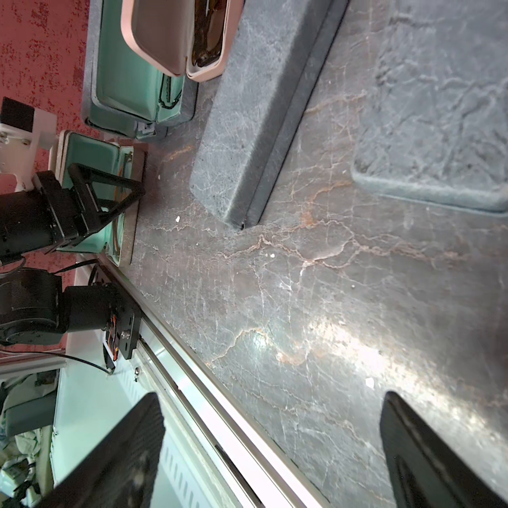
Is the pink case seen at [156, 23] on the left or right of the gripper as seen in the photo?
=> Going by the photo, left.
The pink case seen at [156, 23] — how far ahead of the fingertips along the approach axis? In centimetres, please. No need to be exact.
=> Looks like 25 cm.
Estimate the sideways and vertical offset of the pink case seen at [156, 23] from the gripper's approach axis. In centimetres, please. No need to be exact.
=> Shift 10 cm to the left and 14 cm up.
